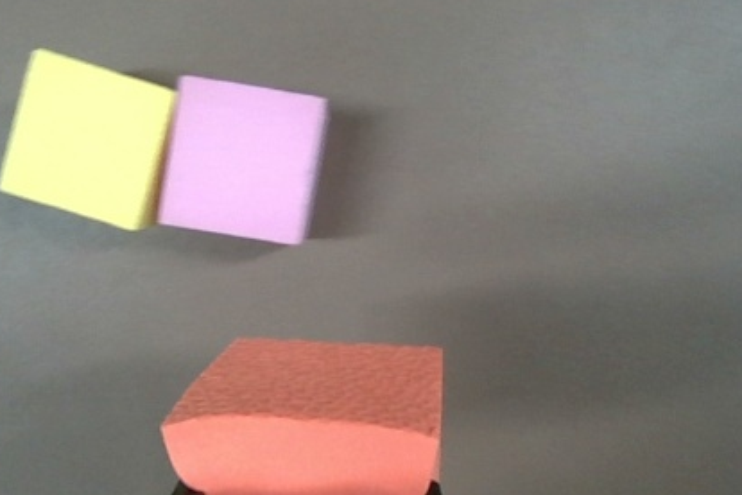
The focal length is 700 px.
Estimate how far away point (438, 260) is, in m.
0.35
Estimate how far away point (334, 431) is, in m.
0.14
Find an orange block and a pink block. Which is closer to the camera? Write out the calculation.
Orange block: at (307, 442), depth ~ 13.8 cm
Pink block: at (244, 158), depth ~ 28.8 cm
Comparison: 13.8 < 28.8
Closer: orange block
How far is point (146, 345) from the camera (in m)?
0.35
